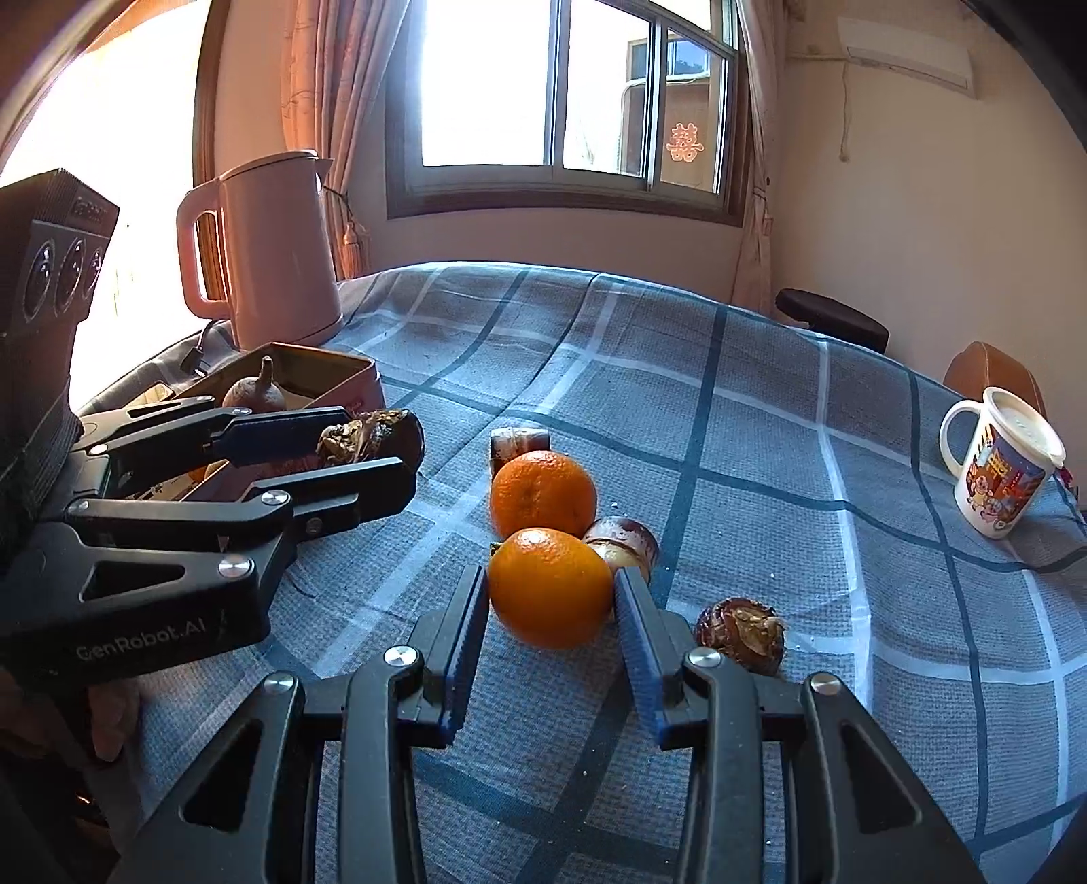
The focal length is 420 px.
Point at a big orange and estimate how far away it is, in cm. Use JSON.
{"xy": [549, 581], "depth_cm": 11.2}
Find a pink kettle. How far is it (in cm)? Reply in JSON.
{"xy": [265, 204], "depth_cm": 28.9}
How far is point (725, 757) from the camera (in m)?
0.049
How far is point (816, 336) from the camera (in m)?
0.324
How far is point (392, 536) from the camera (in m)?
0.192
